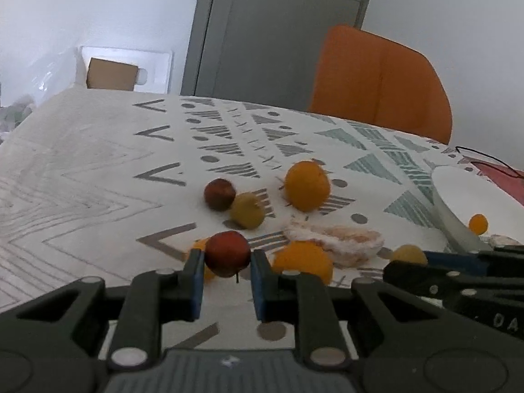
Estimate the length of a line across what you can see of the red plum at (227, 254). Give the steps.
True size ≈ 2.2 cm
Endpoints: (225, 231), (229, 277)
Size in pixels = √((229 - 225)² + (277 - 231)²) = 46 px
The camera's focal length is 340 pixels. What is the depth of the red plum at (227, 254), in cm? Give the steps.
Depth = focal length × true size / size in pixels = 340 × 2.2 / 46 = 16.3 cm
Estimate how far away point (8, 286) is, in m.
0.16
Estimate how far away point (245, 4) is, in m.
1.51
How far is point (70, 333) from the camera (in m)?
0.06
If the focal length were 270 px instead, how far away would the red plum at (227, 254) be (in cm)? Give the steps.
Depth = focal length × true size / size in pixels = 270 × 2.2 / 46 = 12.9 cm
